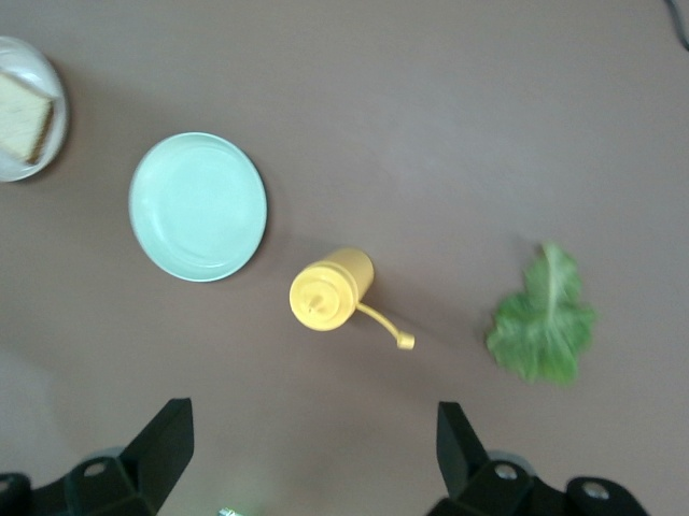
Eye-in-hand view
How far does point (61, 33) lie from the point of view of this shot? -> 59.2 centimetres
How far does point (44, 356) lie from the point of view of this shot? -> 67.0 centimetres
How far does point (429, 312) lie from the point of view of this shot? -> 53.5 centimetres
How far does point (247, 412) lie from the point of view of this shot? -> 60.6 centimetres
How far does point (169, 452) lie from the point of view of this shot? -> 12.9 centimetres
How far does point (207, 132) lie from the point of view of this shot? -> 56.6 centimetres
